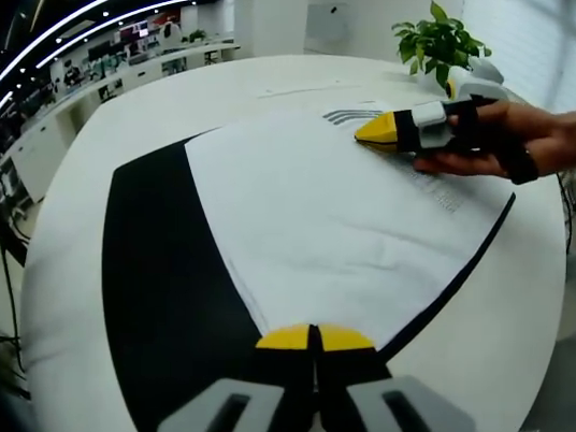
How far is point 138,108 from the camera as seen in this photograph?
43.0 centimetres

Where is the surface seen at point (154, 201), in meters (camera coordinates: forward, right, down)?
(0.196, -0.133, -0.015)

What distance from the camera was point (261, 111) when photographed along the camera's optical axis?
1.103 feet

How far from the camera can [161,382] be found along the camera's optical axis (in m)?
0.093

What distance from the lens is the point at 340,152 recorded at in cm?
23.7

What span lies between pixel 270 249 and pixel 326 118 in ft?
0.746

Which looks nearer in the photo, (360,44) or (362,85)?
(362,85)

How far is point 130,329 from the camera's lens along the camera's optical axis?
113mm

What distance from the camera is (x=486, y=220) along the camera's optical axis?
0.546 ft

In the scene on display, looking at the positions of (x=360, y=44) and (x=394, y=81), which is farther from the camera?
(x=360, y=44)

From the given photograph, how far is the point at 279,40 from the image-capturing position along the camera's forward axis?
218.8 centimetres

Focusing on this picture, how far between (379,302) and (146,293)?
15.9cm

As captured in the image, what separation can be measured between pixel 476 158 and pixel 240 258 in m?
0.238

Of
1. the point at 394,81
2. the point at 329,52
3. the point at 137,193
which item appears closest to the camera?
the point at 137,193

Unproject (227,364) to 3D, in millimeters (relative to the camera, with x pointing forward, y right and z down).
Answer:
(105, -37, 83)

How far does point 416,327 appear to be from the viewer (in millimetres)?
115

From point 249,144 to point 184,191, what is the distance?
0.095 meters

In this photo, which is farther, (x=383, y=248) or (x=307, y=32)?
(x=307, y=32)

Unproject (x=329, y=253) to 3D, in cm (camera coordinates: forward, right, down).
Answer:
(15.2, 2.8, 2.5)

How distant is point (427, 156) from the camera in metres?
0.198

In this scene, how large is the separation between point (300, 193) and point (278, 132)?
0.388 feet

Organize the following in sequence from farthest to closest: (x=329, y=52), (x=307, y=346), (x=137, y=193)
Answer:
(x=329, y=52) > (x=137, y=193) > (x=307, y=346)

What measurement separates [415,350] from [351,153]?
7.98 inches
